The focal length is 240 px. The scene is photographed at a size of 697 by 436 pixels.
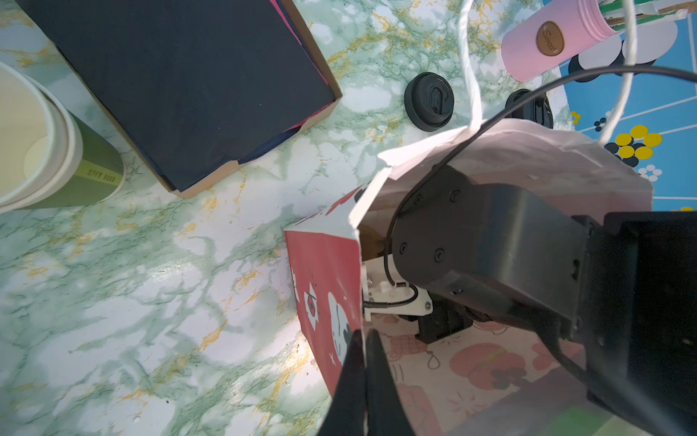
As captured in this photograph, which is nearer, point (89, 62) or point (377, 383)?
point (377, 383)

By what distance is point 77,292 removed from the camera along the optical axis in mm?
236

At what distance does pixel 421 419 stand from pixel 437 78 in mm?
415

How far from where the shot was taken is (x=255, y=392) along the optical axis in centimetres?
29.3

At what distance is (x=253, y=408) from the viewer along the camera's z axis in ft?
0.953

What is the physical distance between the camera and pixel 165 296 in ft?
0.865

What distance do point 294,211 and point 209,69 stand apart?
0.562 feet

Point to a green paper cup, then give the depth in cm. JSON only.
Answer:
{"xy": [86, 169], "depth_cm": 18.2}

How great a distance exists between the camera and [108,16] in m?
0.221

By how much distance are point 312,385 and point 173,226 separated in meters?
0.251

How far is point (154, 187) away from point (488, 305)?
32.7 centimetres

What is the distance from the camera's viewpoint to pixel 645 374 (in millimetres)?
101

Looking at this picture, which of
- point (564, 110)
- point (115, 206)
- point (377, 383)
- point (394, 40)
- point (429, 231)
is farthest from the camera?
point (564, 110)

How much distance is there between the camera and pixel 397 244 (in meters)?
0.138

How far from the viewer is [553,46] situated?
0.444m

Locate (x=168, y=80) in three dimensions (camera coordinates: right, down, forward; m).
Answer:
(-0.186, -0.113, 0.236)

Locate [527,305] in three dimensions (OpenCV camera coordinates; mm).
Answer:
(72, 40, 105)

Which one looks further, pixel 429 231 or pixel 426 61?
pixel 426 61
